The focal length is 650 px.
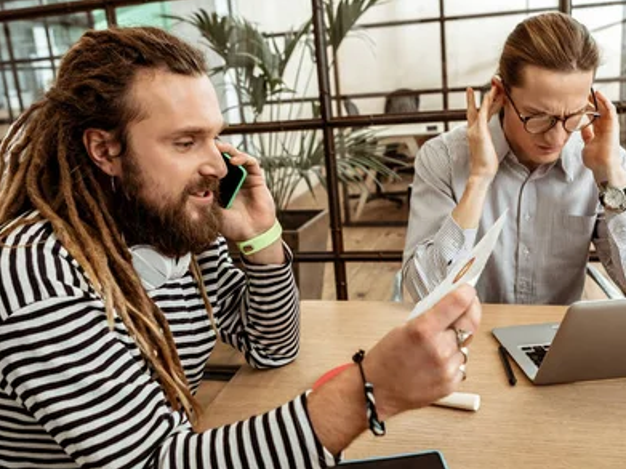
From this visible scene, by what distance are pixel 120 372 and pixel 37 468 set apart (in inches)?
9.3

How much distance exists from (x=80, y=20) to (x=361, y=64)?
3.33ft

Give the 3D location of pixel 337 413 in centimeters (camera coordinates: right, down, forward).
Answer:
(3, 20, 74)

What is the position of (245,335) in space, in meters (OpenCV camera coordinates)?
(-0.13, 0.19, 1.22)

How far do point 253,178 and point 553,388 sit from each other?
688 mm

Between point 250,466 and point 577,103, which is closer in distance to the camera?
point 250,466

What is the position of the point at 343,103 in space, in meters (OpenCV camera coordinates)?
(0.11, -0.45, 2.26)

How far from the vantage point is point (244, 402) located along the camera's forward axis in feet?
3.44

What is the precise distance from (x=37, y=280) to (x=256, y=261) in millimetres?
507

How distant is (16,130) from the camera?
3.55 feet

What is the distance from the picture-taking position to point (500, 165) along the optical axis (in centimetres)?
162

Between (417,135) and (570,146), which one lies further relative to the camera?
(417,135)

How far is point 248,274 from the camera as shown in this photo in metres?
1.26

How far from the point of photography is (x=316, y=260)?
2379 mm

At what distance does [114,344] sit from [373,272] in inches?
79.0

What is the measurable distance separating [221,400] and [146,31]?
60cm

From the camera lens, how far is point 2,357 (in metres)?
0.79

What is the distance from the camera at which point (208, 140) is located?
103 centimetres

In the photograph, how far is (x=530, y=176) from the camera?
1617mm

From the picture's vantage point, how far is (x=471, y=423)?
0.92m

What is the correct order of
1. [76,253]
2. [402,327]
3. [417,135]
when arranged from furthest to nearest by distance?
[417,135] → [76,253] → [402,327]

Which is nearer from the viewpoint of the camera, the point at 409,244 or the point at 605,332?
the point at 605,332

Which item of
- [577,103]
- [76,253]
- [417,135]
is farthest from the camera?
[417,135]
